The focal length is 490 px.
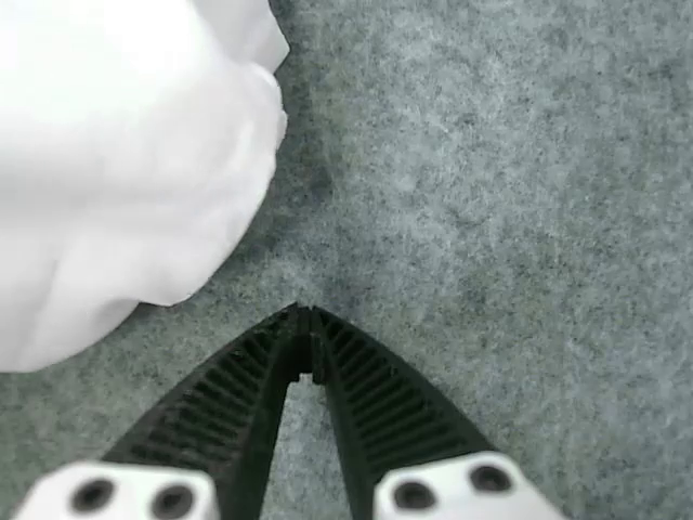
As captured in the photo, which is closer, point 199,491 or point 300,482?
point 199,491

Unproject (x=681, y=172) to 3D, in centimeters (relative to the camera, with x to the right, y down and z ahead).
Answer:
(9.6, -2.3, 13.8)

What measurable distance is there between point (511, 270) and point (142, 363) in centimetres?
10.7

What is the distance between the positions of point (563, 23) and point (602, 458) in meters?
0.121

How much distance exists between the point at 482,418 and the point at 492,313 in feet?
0.095

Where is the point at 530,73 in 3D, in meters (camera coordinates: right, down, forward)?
(0.053, -0.051, 0.139)

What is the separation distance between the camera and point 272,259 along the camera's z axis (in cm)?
13.9

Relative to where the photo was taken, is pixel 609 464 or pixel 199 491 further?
pixel 609 464

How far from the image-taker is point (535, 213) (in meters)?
0.138

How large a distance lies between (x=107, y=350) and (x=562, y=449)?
0.129 m

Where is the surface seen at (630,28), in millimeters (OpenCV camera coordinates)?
(82, -64, 140)

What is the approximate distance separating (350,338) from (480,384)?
1.71 inches

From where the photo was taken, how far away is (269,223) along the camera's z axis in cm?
13.9

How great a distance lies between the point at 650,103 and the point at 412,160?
69 mm

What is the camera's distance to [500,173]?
0.138 meters

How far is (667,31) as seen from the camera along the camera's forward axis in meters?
0.140

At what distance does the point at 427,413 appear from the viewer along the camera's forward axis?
0.090 metres

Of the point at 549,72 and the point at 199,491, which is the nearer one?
the point at 199,491

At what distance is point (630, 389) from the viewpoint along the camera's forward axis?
13.6cm

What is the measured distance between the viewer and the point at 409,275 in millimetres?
137

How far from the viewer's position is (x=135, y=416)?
0.138 metres
